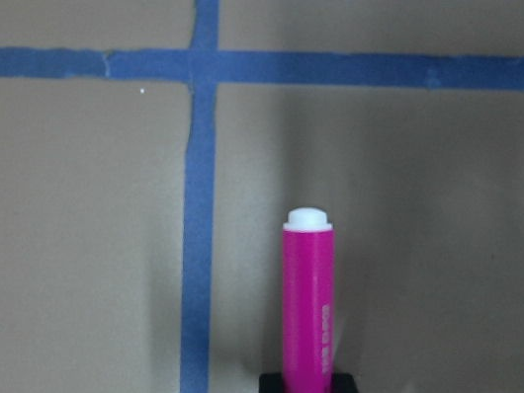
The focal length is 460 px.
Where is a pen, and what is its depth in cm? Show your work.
Pixel: (307, 232)
Endpoints: (283, 340), (331, 340)
Size in pixels = 331 - 283 = 48 px
Actual size ≈ 1.5 cm
Distance = focal length · actual size / size in pixels = 460 · 1.5 / 48 = 14.4 cm
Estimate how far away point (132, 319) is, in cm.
15.7
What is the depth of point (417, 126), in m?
0.138
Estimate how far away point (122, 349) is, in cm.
15.9
